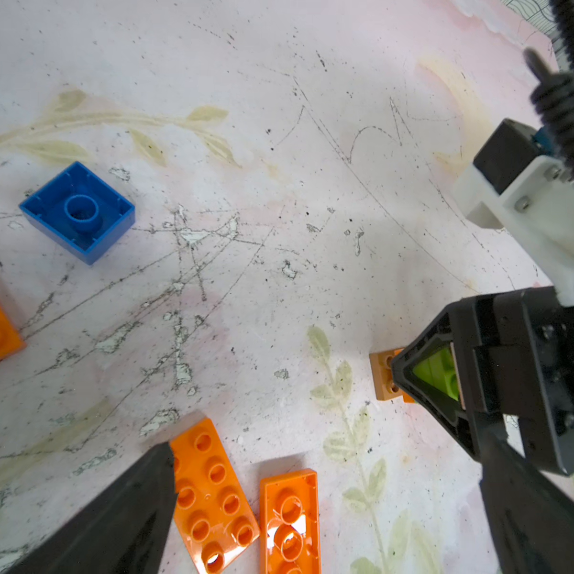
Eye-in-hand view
- Starting above the studs-up orange brick at <213, 515>, does the gripper need to move left in the image to reach the blue square?
- yes
- Sweeping a ruler's edge top-to-bottom across the picture, which object does it meet first, the blue square or the studs-up orange brick at <213, 515>?
- the blue square
- Which side of the gripper, from the camera's view, would a correct description put the blue square on, left or right?
- left
